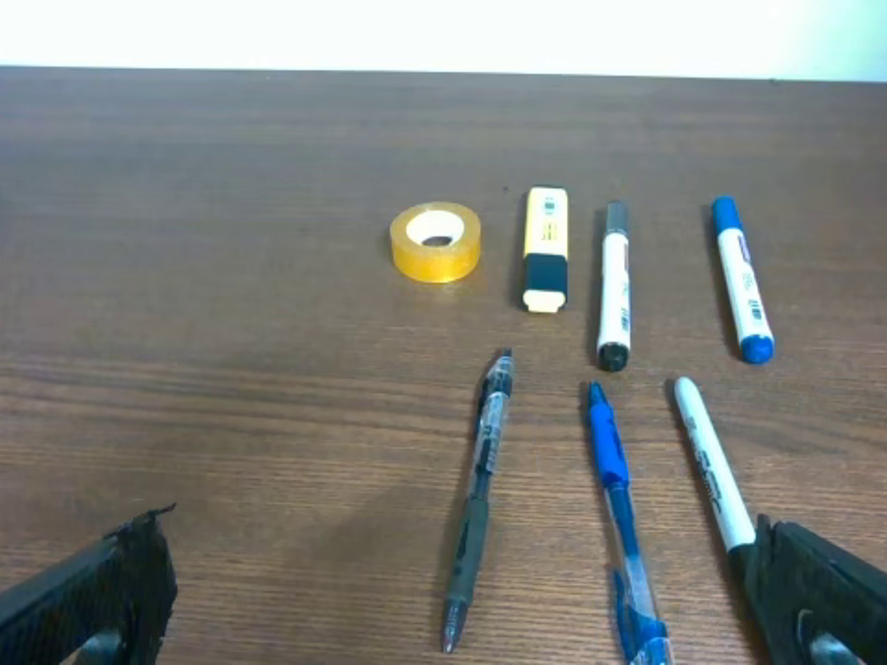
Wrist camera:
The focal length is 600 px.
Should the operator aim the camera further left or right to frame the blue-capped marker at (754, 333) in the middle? Right.
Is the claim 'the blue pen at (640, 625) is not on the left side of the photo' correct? Yes.
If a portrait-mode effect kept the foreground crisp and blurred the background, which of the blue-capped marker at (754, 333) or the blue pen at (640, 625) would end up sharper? The blue pen.
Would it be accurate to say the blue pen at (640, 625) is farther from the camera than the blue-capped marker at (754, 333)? No.
